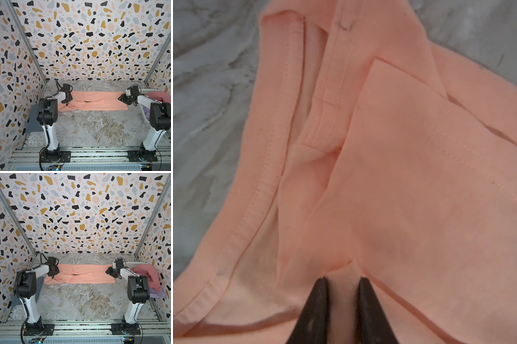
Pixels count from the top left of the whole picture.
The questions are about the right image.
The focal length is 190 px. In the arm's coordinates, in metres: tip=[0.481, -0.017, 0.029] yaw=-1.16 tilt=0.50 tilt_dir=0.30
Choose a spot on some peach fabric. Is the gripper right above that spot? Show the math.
Peach fabric: pixel (429, 178)
Going straight down, the gripper lands at: (342, 292)
Error right in the image ~ 0.050 m
Error up in the image ~ 0.051 m
Image right, in the arm's axes = (cos(yaw), sin(yaw)) = (cos(-1.16), sin(-1.16)) = (0.399, -0.917)
Image up, in the arm's axes = (-sin(yaw), cos(yaw)) = (0.917, 0.399)
Move = error right * image right + error up * image up = 0.050 * (0.399, -0.917) + 0.051 * (0.917, 0.399) = (0.067, -0.026) m
New position = tip + move = (0.481, -0.017) + (0.067, -0.026) = (0.548, -0.043) m
Distance to move = sqrt(0.067**2 + (-0.026)**2) = 0.072 m
Lined up (within 0.02 m)? 0.072 >= 0.02, so no
